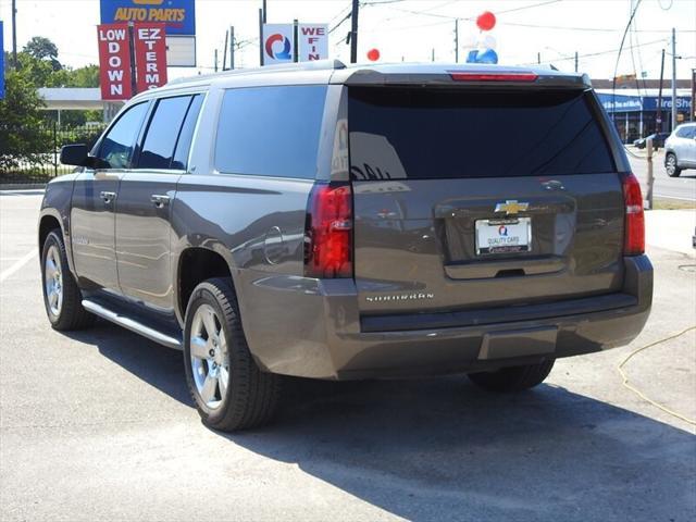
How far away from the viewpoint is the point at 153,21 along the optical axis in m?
44.3

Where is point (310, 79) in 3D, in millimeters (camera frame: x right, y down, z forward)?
(-188, -907, 4711)

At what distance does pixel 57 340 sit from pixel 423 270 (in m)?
4.04

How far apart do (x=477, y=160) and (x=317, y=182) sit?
2.73ft

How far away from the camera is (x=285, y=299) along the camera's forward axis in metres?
4.48

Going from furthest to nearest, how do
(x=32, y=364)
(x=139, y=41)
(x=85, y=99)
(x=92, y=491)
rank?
(x=85, y=99)
(x=139, y=41)
(x=32, y=364)
(x=92, y=491)

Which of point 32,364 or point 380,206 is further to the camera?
point 32,364

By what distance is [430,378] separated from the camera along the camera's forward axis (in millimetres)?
6320

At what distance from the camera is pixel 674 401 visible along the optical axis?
5758mm

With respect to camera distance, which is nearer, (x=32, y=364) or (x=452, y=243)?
(x=452, y=243)

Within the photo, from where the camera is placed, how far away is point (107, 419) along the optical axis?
5.39 metres

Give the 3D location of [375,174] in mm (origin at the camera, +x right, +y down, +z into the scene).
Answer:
(130, -407, 4422)

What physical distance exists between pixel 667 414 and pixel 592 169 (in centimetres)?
160

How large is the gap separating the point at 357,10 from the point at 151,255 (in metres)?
27.5

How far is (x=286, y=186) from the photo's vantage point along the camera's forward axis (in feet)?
15.0

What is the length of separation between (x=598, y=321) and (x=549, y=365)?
996mm

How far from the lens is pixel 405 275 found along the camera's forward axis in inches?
173

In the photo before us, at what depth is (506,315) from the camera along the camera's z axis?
4582 mm

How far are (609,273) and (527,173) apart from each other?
2.33 ft

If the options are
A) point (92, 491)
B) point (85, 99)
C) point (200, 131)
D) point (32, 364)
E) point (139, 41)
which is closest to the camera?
point (92, 491)

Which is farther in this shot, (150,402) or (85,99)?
(85,99)

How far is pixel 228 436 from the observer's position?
509 centimetres

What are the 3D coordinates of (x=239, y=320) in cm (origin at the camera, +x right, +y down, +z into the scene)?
(-56, 31, 489)
